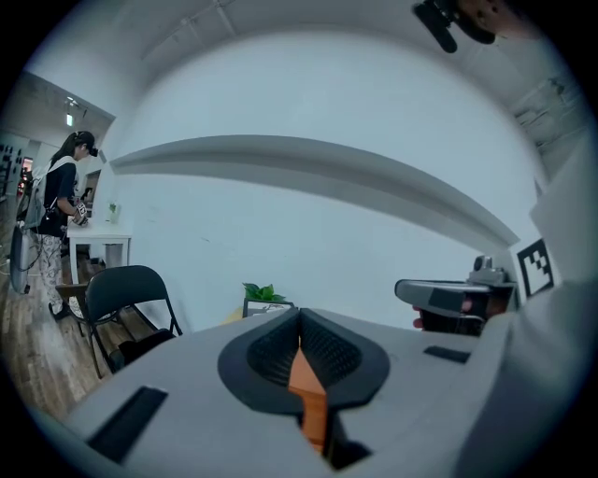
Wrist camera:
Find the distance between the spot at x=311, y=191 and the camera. 24.8 inches
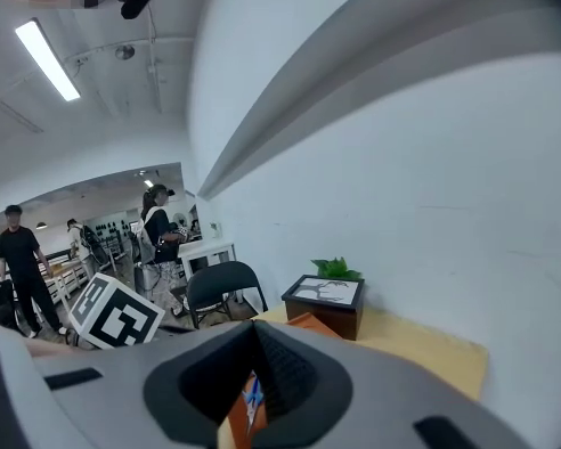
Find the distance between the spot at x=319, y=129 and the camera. 22.9 inches
